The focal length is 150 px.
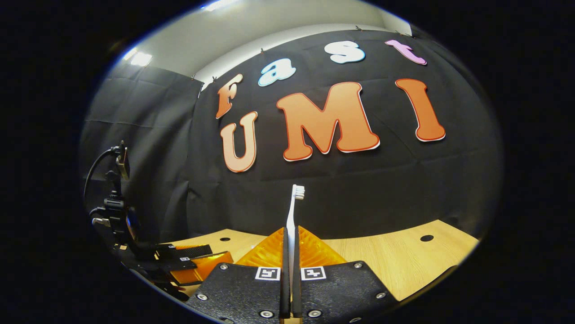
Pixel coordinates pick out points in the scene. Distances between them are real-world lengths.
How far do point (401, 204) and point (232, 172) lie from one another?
78.1 centimetres

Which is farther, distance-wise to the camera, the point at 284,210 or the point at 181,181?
the point at 181,181

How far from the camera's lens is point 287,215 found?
22.50 inches

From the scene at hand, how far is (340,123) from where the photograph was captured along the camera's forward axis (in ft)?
1.525

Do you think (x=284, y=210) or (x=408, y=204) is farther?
(x=284, y=210)

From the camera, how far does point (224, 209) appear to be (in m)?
0.756

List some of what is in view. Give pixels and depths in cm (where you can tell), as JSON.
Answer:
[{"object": "toothbrush", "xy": [291, 221], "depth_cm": 14.9}, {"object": "table", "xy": [404, 261]}]

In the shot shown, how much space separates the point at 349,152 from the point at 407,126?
250 millimetres

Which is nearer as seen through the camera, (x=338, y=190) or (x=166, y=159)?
(x=338, y=190)

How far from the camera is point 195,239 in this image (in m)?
0.564

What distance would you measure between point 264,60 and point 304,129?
63.0cm

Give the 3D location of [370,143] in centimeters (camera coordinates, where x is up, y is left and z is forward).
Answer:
(8.8, -27.0, 42.1)

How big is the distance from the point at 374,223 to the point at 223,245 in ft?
2.067

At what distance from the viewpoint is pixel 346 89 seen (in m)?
0.444

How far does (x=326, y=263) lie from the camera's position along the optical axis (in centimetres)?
7.4

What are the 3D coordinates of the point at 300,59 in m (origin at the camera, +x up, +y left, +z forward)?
(0.616, -0.057, 0.537)

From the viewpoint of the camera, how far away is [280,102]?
1.889 feet

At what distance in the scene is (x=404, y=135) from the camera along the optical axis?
362 millimetres
